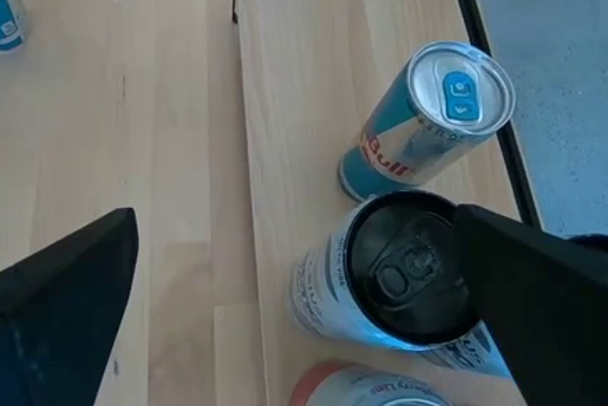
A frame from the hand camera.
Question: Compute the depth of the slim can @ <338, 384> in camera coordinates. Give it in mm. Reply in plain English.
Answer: It's roughly 226 millimeters from the lens.

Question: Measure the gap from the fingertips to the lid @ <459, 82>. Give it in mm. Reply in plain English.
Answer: approx 150 millimeters

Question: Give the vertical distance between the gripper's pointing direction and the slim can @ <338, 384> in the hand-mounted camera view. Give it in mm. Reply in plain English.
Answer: Should be 130 millimeters down.

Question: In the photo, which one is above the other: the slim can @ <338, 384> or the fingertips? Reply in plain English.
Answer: In the photo, the fingertips are above the slim can @ <338, 384>.

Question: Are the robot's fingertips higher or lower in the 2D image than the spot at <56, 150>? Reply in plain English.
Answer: In the 2D image, the robot's fingertips appear lower than the spot at <56, 150>.

